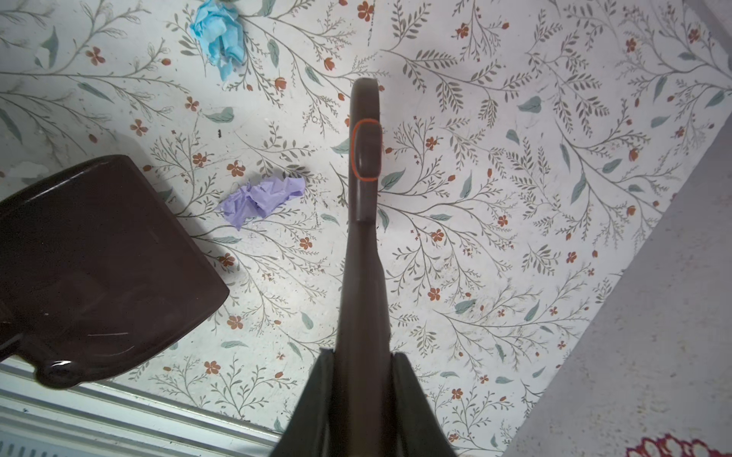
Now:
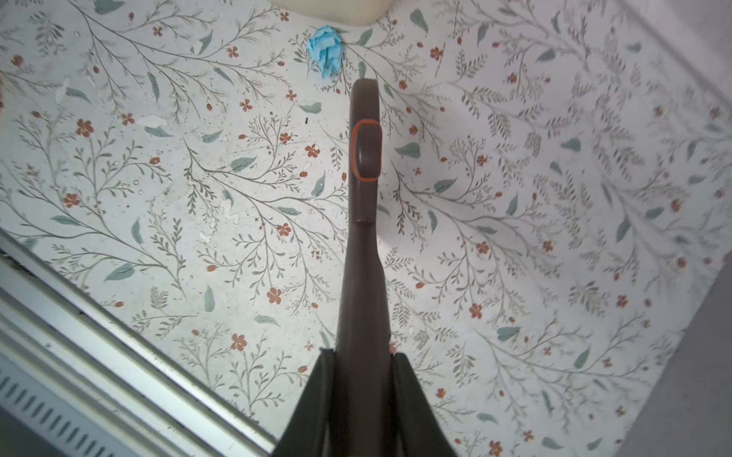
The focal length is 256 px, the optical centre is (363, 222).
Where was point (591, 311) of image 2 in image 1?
[543, 272]
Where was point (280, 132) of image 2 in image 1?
[192, 154]
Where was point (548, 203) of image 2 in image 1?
[503, 177]
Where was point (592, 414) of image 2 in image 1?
[538, 352]
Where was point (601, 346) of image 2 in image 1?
[549, 299]
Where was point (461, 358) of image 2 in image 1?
[423, 335]
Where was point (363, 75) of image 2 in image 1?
[276, 60]
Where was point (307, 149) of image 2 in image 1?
[229, 167]
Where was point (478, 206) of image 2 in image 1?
[430, 194]
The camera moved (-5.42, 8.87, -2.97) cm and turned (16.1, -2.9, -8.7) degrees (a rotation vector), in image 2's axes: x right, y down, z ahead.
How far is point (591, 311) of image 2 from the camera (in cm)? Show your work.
In image 1: (543, 272)
Lens distortion: small
With the camera's turn undone = (543, 272) rotated by (-16.1, 2.9, 8.7) degrees = (570, 391)
Disparity in y = 391 − 311 = 80 px
Pixels from centre = 391 − 222 = 169 px
Depth = (focal length × move down − pixels from centre × move ahead) / disparity = (256 × 8.87 − 169 × (-2.97)) / 80 = (2270.72 − (-501.93)) / 80 = 2772.65 / 80 = 34.7 cm
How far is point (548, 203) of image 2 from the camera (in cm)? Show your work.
In image 1: (503, 177)
Lens distortion: small
With the camera's turn undone = (503, 177) rotated by (-16.1, 2.9, 8.7) degrees = (521, 272)
Disparity in y = 272 − 203 = 69 px
Pixels from centre = 272 − 222 = 50 px
Depth = (focal length × move down − pixels from centre × move ahead) / disparity = (256 × 8.87 − 50 × (-2.97)) / 69 = (2270.72 − (-148.5)) / 69 = 2419.22 / 69 = 35.1 cm
